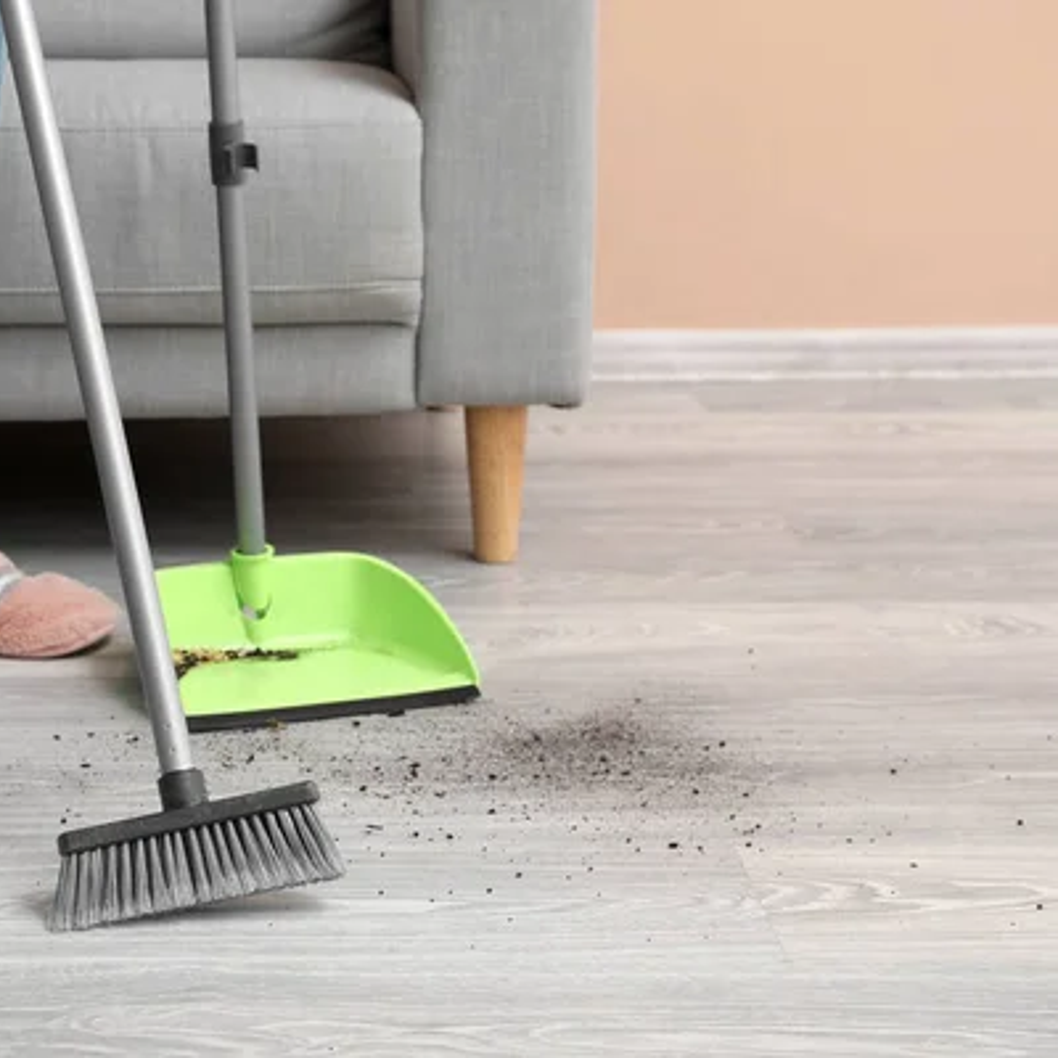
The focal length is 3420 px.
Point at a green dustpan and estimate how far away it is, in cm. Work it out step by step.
Location: (308, 641)
Edge pixels: (170, 633), (466, 649)
Size in pixels = sqrt((466 - 170)^2 + (649 - 633)^2) = 296 px
Real size: about 25.0 cm
Distance from the camera = focal length * real size / size in pixels = 3420 * 25.0 / 296 = 288.9 cm
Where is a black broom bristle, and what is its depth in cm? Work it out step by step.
Location: (194, 858)
Edge pixels: (56, 890), (326, 831)
Size in pixels = sqrt((326 - 56)^2 + (890 - 831)^2) = 276 px
Real size: about 19.5 cm
Distance from the camera = focal length * real size / size in pixels = 3420 * 19.5 / 276 = 241.6 cm
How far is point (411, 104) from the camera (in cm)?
318.6
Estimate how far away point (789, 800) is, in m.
2.618
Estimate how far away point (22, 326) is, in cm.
318.9
